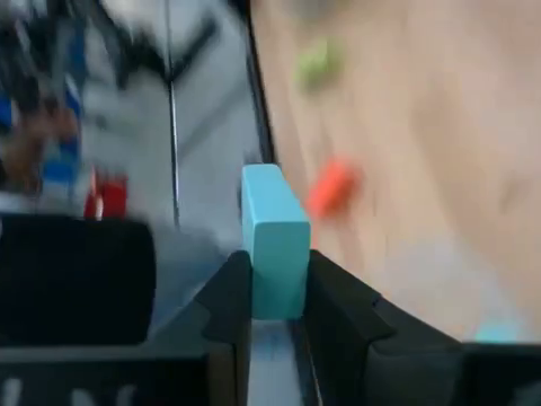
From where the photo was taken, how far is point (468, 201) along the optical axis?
33.0 centimetres

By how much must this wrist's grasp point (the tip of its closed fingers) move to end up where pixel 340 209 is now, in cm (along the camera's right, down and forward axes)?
(7.8, -1.0, 31.9)

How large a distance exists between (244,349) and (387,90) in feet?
1.315

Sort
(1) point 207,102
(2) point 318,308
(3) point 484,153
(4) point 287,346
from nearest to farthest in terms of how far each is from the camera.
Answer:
1. (2) point 318,308
2. (3) point 484,153
3. (4) point 287,346
4. (1) point 207,102

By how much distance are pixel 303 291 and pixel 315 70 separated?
0.428 metres

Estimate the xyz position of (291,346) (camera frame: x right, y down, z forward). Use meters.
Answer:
(0.024, 0.170, 0.434)

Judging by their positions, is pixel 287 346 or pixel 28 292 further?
pixel 28 292

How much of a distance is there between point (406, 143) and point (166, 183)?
248.3 cm

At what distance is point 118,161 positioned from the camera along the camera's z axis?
11.720 feet

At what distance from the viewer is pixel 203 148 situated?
7.666 feet

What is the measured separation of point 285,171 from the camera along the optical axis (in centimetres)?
51.7

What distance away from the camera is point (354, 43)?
0.466 metres

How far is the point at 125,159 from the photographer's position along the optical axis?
346.1 cm

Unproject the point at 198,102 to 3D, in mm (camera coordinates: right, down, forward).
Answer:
(-505, -706, 2512)

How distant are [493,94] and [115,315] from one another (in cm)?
63.5

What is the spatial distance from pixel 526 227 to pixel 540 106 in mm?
98

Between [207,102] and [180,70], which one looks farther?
[207,102]

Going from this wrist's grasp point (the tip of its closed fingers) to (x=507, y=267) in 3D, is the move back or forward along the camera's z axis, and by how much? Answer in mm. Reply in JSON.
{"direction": "forward", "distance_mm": 187}

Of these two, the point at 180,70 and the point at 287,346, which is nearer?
the point at 287,346

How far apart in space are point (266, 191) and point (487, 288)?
264mm

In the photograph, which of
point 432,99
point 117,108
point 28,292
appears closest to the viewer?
point 432,99

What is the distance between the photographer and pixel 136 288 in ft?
2.222

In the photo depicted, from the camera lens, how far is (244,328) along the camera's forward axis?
0.223ft

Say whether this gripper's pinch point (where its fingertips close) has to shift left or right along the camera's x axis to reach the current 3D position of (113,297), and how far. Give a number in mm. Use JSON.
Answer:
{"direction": "left", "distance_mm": 289}

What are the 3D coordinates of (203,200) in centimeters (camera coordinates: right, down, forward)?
(-41.3, -1.8, 220.0)

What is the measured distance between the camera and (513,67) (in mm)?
325

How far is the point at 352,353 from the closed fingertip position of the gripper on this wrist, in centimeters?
4.5
